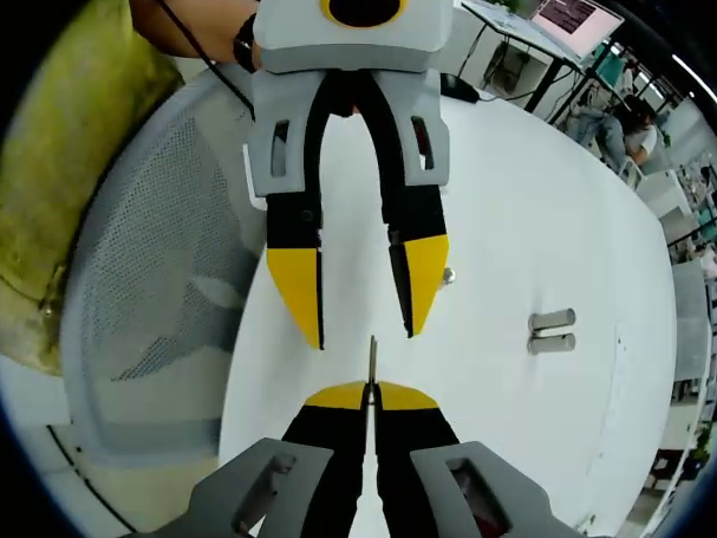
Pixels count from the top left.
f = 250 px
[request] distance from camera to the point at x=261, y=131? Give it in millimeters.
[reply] 88 millimeters.
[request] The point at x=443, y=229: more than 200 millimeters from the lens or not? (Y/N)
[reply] N
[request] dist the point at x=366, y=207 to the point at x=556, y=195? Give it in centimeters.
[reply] Just about 33.6 centimeters.
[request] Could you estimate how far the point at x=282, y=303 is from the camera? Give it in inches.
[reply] The point at x=282, y=303 sits about 9.5 inches away.
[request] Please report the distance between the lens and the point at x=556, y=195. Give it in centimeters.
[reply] It's 31.7 centimeters away.
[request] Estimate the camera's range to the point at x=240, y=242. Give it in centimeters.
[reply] About 28.1 centimeters from the camera.
